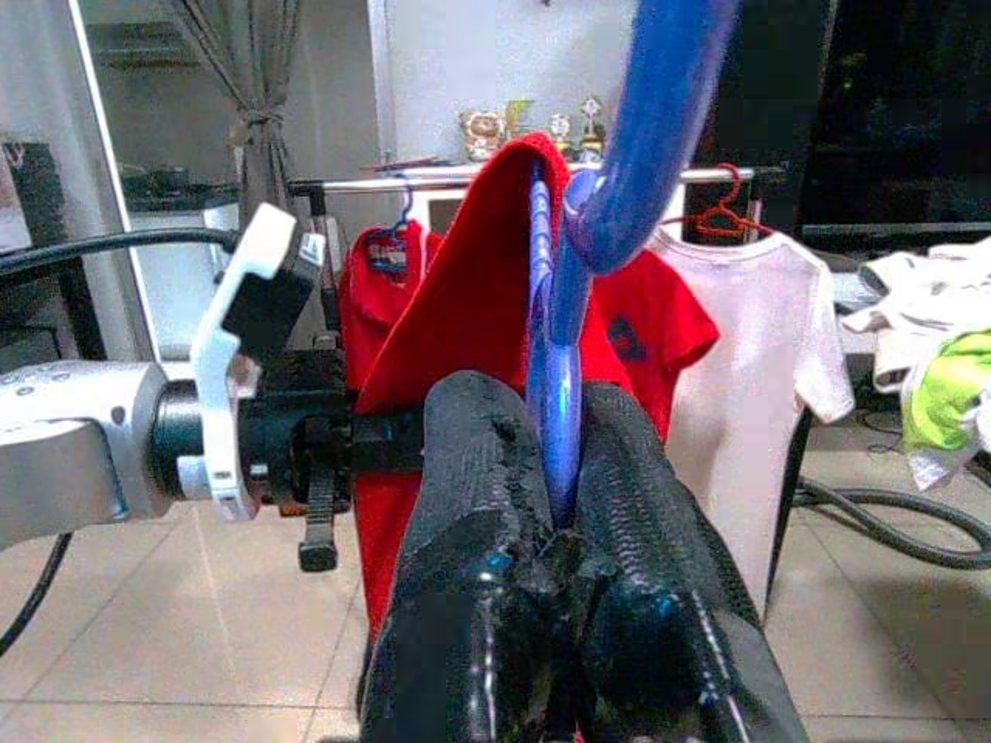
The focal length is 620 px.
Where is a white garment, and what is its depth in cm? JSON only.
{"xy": [776, 362], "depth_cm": 97.7}
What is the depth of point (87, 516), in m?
0.238
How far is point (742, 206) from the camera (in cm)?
106.4
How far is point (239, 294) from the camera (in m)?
0.221
